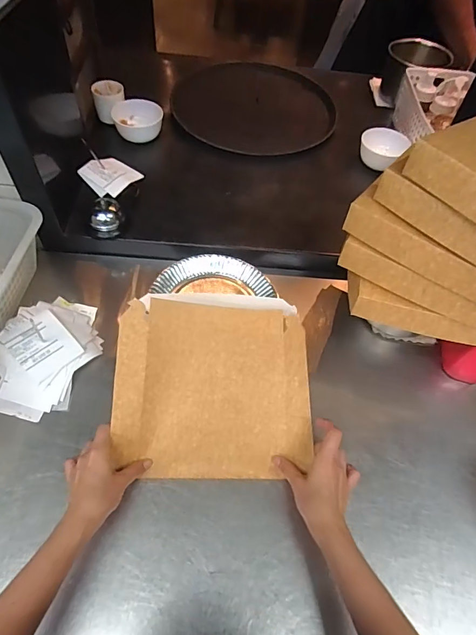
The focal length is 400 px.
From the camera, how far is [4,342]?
57.4 centimetres

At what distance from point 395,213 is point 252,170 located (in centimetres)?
43.2

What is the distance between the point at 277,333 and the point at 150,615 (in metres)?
0.381

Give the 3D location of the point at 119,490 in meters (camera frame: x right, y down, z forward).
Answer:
(-0.141, 0.205, 0.478)

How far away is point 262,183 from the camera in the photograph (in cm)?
82.5

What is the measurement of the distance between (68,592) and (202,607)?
6.06 inches

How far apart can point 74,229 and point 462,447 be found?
72.8 centimetres

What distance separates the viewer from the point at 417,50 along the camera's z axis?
3.417 feet

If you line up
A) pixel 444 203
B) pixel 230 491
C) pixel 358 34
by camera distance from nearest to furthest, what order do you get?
pixel 444 203, pixel 230 491, pixel 358 34

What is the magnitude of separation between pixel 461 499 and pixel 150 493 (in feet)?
1.375

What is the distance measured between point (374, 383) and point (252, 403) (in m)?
0.217

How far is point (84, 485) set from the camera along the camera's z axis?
1.514 feet

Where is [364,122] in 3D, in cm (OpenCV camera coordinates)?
(31.5, -48.7, 100.6)

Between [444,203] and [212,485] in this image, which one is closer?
[444,203]

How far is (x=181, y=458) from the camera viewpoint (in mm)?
546

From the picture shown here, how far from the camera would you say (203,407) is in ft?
1.864

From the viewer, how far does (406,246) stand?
1.614ft

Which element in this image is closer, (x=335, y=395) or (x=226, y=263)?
(x=335, y=395)

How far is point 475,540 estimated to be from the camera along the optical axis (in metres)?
0.520

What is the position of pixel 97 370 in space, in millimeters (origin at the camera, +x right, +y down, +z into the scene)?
(-212, 79, 607)

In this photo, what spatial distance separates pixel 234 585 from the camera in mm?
476

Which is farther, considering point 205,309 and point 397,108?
point 397,108

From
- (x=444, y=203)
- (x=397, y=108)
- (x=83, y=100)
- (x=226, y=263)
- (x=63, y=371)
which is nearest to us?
(x=444, y=203)
